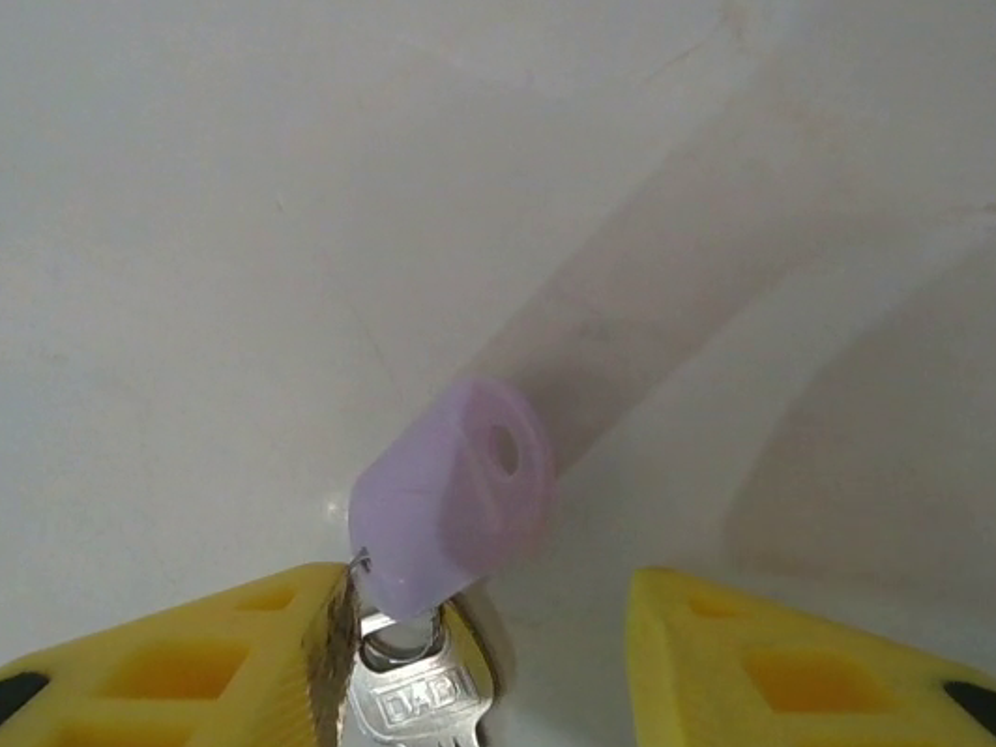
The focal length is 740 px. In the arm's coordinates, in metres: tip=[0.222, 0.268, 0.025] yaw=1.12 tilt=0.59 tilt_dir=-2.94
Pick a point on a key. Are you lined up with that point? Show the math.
Key: pixel (425, 697)
Going straight down, the gripper lands at: (525, 569)
Error right in the image ≈ -0.017 m
Error up in the image ≈ -0.022 m
Image right, in the arm's axes = (cos(yaw), sin(yaw)) = (cos(1.12), sin(1.12)) = (0.436, 0.900)
Image up, in the arm's axes = (-sin(yaw), cos(yaw)) = (-0.900, 0.436)
Move = error right * image right + error up * image up = -0.017 * (0.436, 0.900) + (-0.022) * (-0.900, 0.436) = (0.012, -0.025) m
Goal = tip + move = (0.222, 0.268) + (0.012, -0.025) = (0.234, 0.243) m
Distance to move = sqrt(0.012^2 + (-0.025)^2) = 0.028 m
Lined up (within 0.02 m)? 0.028 >= 0.02, so no
